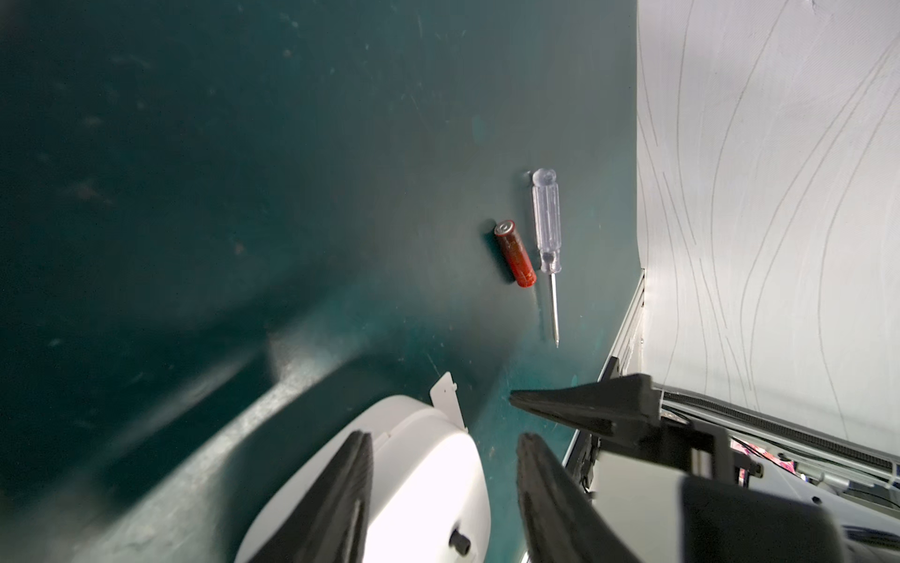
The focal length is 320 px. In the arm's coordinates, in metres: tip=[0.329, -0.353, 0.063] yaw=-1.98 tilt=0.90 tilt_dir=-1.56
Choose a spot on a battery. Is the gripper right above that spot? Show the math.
Battery: at (515, 253)
Spot straight below the gripper: (351, 394)
Gap right in the image ≈ 0.113 m
Gap up in the image ≈ 0.047 m
Image right, in the arm's axes = (cos(yaw), sin(yaw)) = (cos(-1.98), sin(-1.98)) = (-0.398, -0.917)
Image up, in the arm's axes = (-sin(yaw), cos(yaw)) = (0.917, -0.398)
Move = gap right * image right + gap up * image up = 0.113 * (-0.398, -0.917) + 0.047 * (0.917, -0.398) = (-0.002, -0.122) m
Target = tip + move = (0.329, -0.353) + (-0.002, -0.122) = (0.327, -0.475) m
Distance to move = sqrt((-0.002)^2 + (-0.122)^2) = 0.122 m
Lined up (within 0.02 m)? 0.122 >= 0.02, so no
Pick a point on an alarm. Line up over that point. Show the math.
Alarm: at (418, 467)
Spot straight below the gripper: (351, 394)
Gap right in the image ≈ 0.001 m
Gap up in the image ≈ -0.013 m
Image right, in the arm's axes = (cos(yaw), sin(yaw)) = (cos(-1.98), sin(-1.98)) = (-0.398, -0.917)
Image up, in the arm's axes = (-sin(yaw), cos(yaw)) = (0.917, -0.398)
Move = gap right * image right + gap up * image up = 0.001 * (-0.398, -0.917) + (-0.013) * (0.917, -0.398) = (-0.012, 0.004) m
Target = tip + move = (0.329, -0.353) + (-0.012, 0.004) = (0.317, -0.349) m
Distance to move = sqrt((-0.012)^2 + 0.004^2) = 0.013 m
Already lined up (within 0.02 m)? 0.013 < 0.02, so yes
